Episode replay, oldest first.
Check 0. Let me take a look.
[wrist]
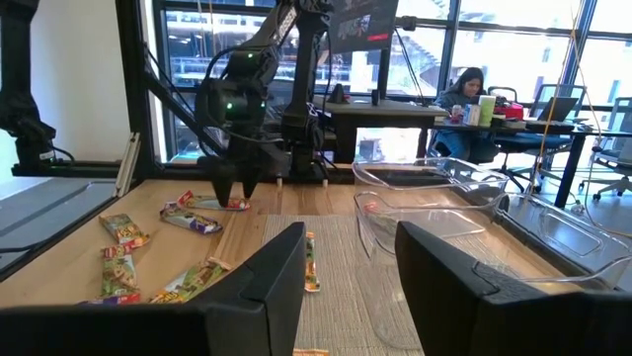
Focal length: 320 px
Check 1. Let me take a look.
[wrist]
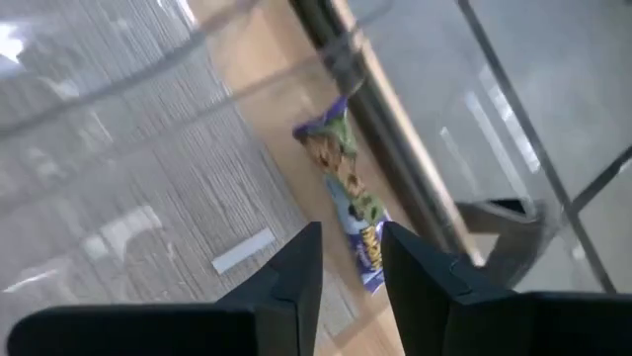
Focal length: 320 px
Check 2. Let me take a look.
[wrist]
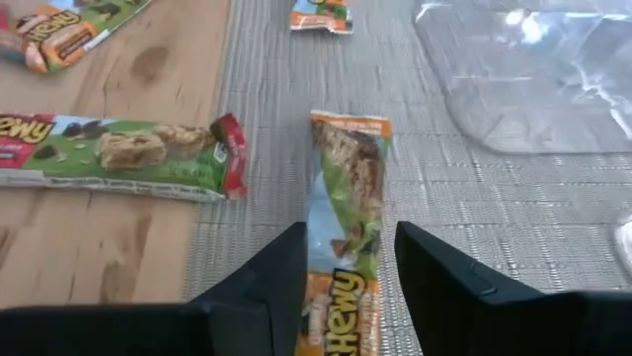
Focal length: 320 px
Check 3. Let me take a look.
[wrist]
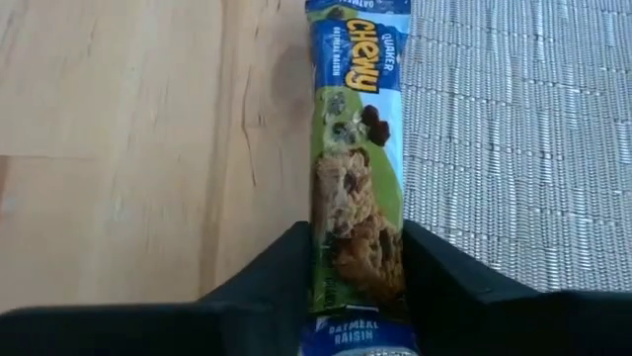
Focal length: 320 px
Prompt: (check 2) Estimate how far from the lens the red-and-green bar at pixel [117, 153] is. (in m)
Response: 0.13 meters.

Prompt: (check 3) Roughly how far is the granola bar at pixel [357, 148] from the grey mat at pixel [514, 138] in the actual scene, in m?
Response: 0.07 meters.

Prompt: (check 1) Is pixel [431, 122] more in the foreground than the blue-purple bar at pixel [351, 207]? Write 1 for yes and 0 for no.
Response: 0

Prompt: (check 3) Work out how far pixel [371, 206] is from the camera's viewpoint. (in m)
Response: 0.09 meters.

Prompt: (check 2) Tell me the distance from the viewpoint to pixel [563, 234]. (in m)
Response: 0.16 meters.

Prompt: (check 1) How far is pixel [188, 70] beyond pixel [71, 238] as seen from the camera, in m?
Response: 0.03 meters.

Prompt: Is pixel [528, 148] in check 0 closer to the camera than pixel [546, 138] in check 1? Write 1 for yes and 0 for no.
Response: 0

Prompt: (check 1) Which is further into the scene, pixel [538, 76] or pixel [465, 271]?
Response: Pixel [538, 76].

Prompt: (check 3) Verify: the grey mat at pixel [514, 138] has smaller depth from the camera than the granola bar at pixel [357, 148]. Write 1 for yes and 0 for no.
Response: 0

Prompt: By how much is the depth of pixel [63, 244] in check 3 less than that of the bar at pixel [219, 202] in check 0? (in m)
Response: 0.47 meters.

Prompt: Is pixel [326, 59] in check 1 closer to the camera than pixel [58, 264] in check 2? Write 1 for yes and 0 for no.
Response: 0

